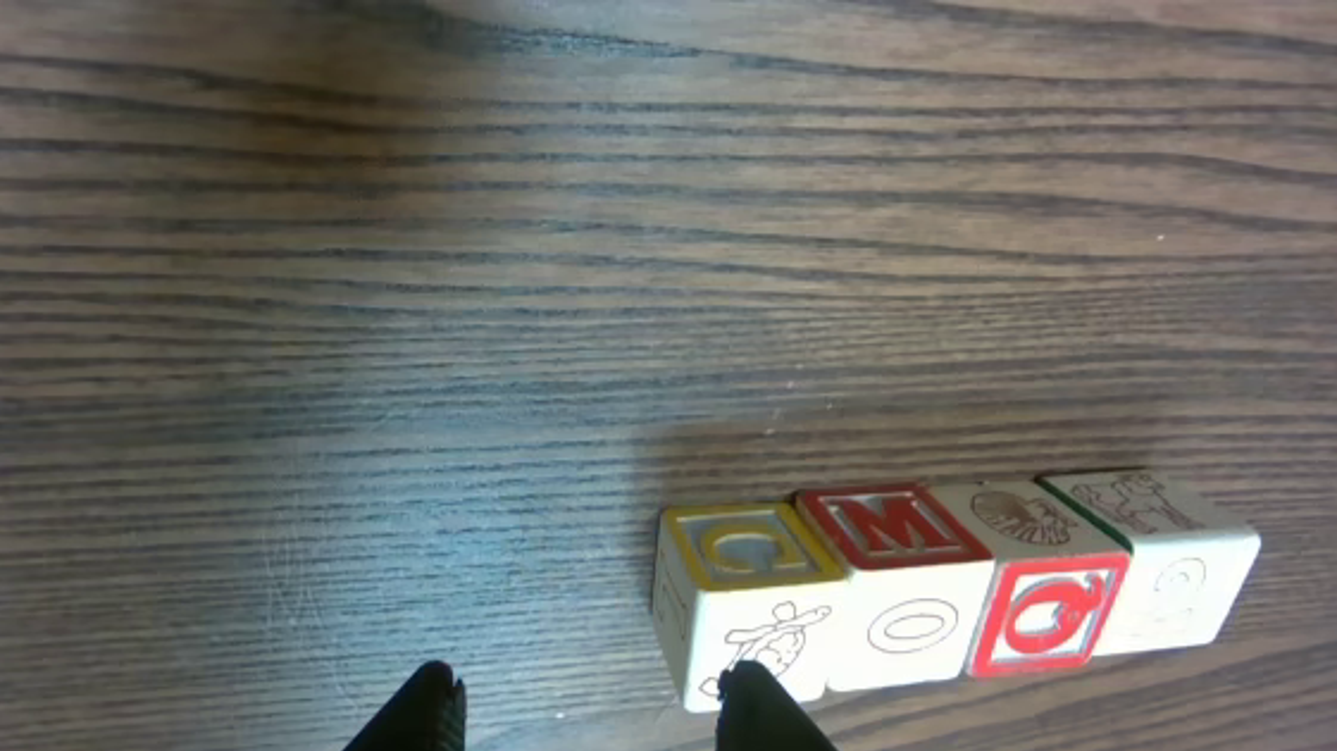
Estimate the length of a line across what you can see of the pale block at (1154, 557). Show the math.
True span: about 3.9 cm
Endpoints: (1146, 471), (1163, 646)
Span in the image = sqrt((1163 - 1146)^2 + (646 - 471)^2) = 176 px
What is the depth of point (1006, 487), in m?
0.176
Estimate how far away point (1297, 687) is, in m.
0.234
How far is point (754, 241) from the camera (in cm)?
14.4
